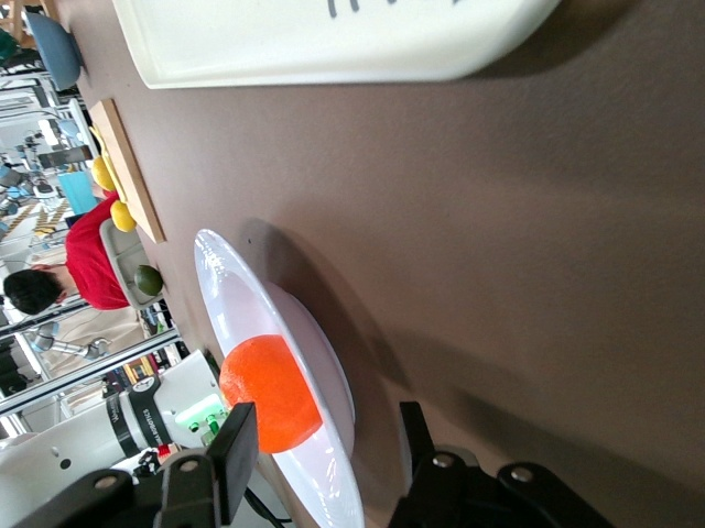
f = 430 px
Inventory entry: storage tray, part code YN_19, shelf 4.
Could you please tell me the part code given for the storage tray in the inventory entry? YN_19
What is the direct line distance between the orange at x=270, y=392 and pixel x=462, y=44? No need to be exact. 8 inches
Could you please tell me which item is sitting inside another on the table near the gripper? The orange fruit is in the white bowl.
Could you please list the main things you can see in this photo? There is an orange fruit, a white bowl, a white tray, a wooden board, yellow fruit, a person in red, a white robot arm and black gripper fingers.
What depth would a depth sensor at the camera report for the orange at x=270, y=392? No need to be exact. 9 inches
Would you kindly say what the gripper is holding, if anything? It doesn't appear to be holding anything.
